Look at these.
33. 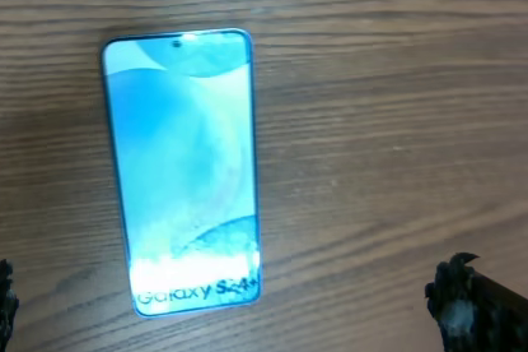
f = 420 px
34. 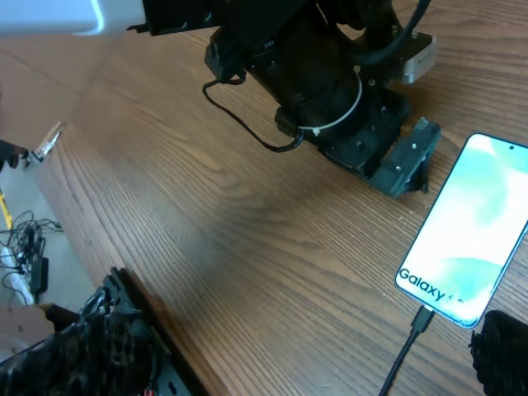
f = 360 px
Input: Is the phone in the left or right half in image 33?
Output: left
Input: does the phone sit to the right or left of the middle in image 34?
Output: right
